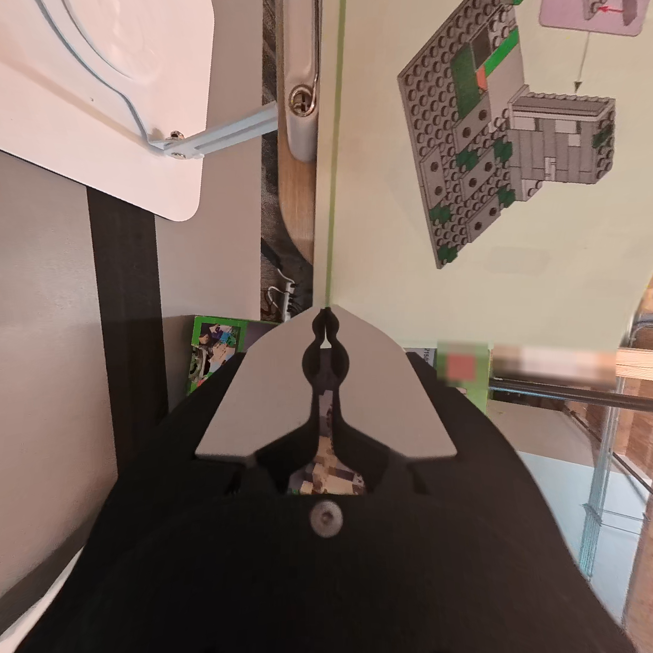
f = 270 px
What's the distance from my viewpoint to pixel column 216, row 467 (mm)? approximately 62 millimetres
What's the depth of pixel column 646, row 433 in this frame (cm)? approximately 345.9 centimetres
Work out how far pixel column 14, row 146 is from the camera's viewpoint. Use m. approximately 0.153 metres
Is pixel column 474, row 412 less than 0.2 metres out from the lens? yep
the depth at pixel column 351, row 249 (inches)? approximately 5.3 inches
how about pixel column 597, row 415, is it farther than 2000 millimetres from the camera yep
